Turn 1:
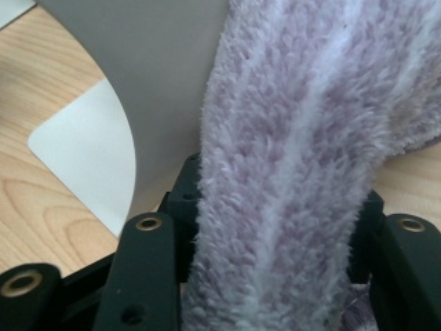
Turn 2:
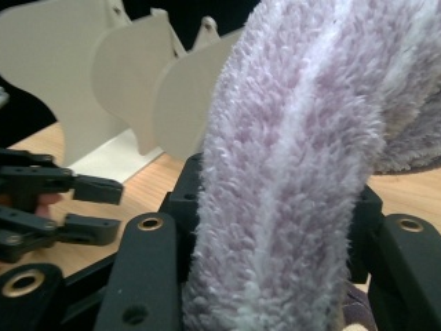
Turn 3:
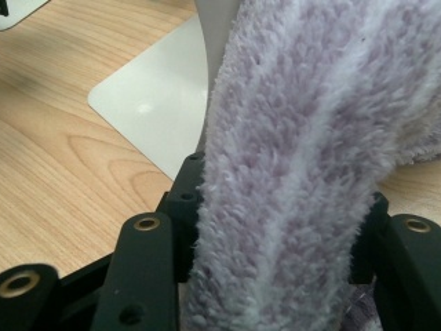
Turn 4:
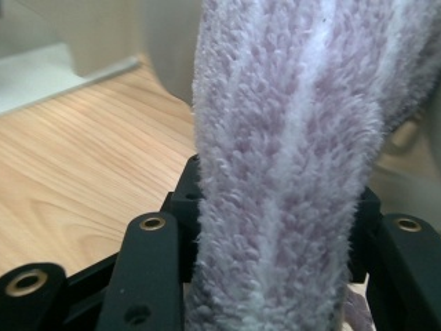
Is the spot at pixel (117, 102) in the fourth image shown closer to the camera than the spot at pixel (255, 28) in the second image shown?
no
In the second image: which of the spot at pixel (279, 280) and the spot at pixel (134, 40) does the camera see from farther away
the spot at pixel (134, 40)
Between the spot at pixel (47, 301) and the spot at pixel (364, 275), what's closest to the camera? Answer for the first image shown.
the spot at pixel (47, 301)
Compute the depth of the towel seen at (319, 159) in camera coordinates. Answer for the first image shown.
~5.9 centimetres
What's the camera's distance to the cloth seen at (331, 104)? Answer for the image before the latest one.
~5.7 centimetres
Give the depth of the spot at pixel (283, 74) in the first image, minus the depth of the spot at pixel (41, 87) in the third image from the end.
-27.1 centimetres
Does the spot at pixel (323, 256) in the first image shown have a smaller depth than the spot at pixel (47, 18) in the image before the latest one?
yes
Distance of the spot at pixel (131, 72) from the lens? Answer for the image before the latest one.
~17.2 centimetres
